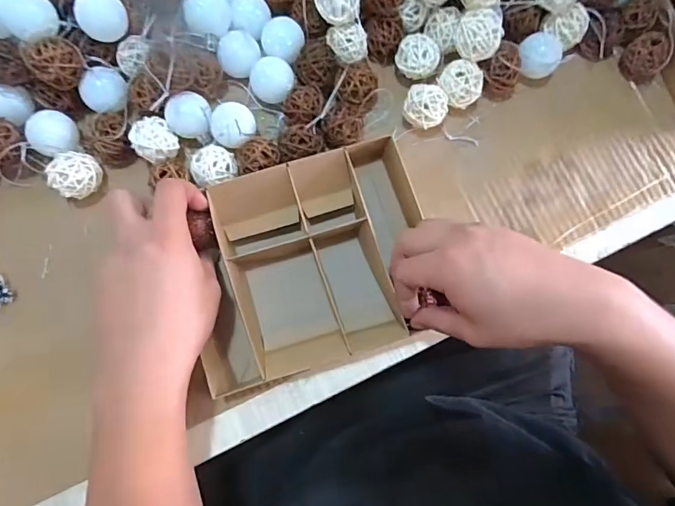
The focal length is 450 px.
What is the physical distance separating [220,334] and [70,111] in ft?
0.777

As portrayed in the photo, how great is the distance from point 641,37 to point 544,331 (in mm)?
321

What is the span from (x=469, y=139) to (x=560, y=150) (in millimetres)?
90

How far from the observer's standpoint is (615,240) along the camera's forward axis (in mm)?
414

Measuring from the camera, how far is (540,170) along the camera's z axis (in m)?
0.424

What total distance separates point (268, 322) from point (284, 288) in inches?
1.74

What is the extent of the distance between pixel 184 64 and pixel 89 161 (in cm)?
11.7

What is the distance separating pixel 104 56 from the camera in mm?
396

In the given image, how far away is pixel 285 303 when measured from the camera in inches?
20.98

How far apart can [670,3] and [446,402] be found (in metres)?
0.424

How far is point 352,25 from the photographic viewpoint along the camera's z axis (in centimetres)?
39.1

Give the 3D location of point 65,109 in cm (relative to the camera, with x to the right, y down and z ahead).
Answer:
(-23.7, -12.5, 39.0)

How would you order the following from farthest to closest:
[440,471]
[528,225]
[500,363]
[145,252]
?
[500,363], [528,225], [440,471], [145,252]

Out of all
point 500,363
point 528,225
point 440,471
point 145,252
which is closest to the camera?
point 145,252

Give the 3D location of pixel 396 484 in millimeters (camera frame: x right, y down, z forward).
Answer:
(48, 190, 366)

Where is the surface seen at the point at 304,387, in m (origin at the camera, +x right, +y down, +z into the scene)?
(-0.029, 0.117, 0.389)

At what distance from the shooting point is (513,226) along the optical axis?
413 millimetres

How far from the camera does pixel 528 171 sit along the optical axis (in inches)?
16.68

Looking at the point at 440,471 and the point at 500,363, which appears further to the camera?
the point at 500,363

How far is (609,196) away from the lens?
0.420 metres

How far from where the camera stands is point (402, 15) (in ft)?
1.350

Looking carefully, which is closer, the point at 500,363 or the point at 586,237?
the point at 586,237

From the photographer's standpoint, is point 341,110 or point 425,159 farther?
point 425,159
